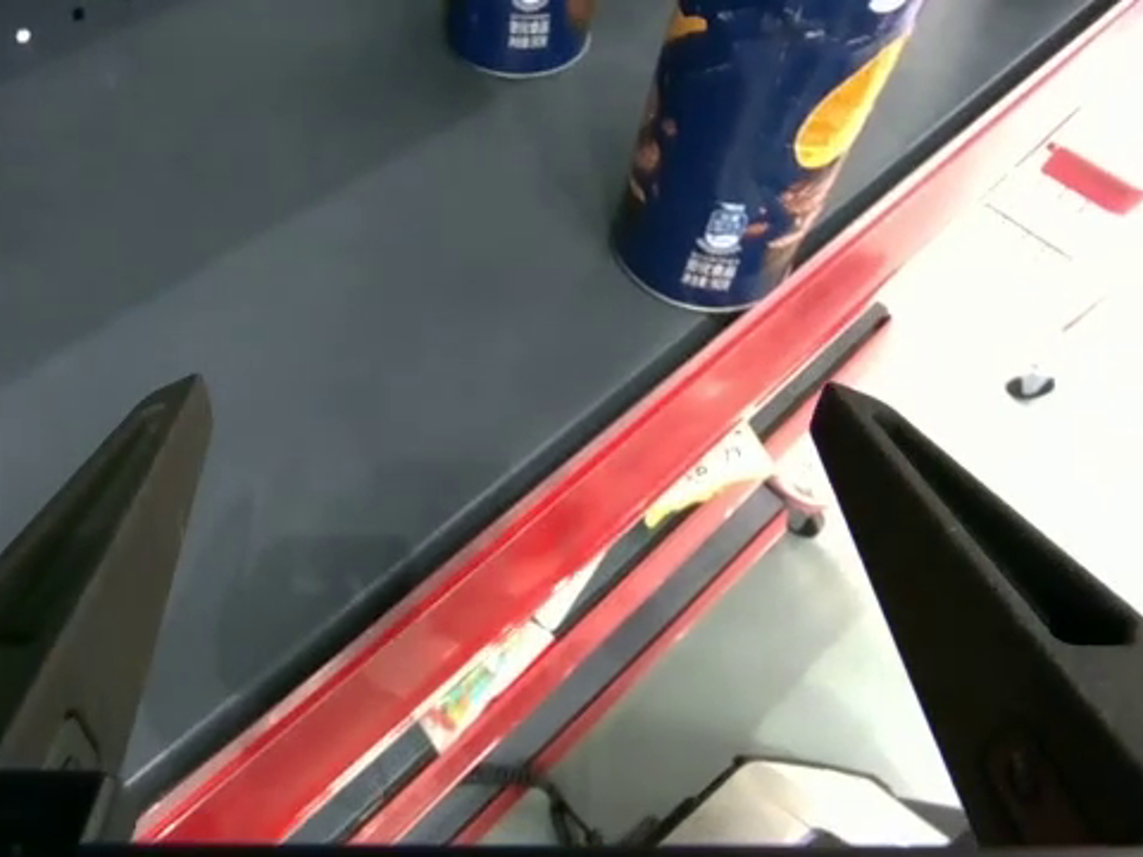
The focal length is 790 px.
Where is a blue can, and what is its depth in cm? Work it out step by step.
Position in the image: (494, 46)
Edges: (448, 39), (589, 39)
Apparent size = 589 - 448 = 141 px
Real size ≈ 6.2 cm
Depth = focal length × real size / apparent size = 790 × 6.2 / 141 = 34.7 cm
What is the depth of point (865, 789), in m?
0.910
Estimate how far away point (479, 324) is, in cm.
27.4
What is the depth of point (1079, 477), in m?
1.371
